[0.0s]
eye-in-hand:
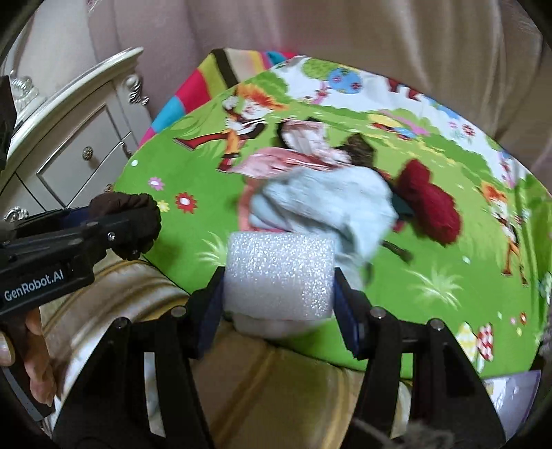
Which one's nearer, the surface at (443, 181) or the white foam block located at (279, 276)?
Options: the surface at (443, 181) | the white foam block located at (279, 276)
the white foam block located at (279, 276)
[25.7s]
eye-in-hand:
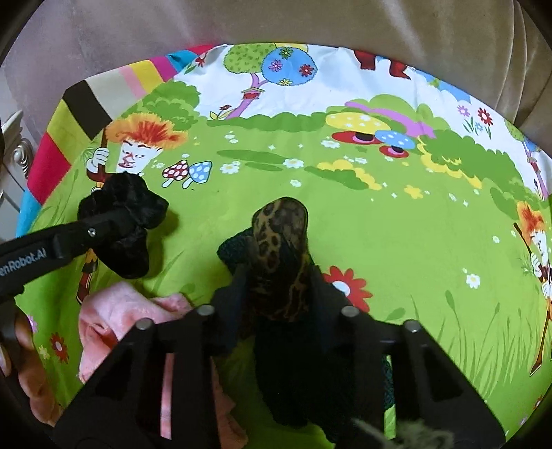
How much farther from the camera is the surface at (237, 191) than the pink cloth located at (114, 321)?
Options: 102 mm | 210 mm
102 mm
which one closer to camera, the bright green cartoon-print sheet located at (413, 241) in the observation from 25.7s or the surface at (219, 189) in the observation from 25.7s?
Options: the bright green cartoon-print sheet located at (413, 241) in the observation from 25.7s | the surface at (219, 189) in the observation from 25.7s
the bright green cartoon-print sheet located at (413, 241) in the observation from 25.7s
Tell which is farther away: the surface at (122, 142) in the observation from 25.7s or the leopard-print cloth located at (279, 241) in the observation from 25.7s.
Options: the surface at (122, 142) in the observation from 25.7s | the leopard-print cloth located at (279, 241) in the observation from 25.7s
the surface at (122, 142) in the observation from 25.7s
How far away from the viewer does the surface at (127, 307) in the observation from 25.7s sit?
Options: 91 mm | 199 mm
91 mm
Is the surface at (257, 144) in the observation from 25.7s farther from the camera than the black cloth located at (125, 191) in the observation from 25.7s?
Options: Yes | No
Yes
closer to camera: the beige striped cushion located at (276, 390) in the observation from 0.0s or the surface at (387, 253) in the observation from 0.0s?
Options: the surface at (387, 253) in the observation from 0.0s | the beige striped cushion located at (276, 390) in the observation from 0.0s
the beige striped cushion located at (276, 390) in the observation from 0.0s
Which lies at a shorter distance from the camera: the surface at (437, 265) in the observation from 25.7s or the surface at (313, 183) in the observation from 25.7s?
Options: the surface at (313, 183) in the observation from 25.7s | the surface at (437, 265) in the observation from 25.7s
the surface at (437, 265) in the observation from 25.7s
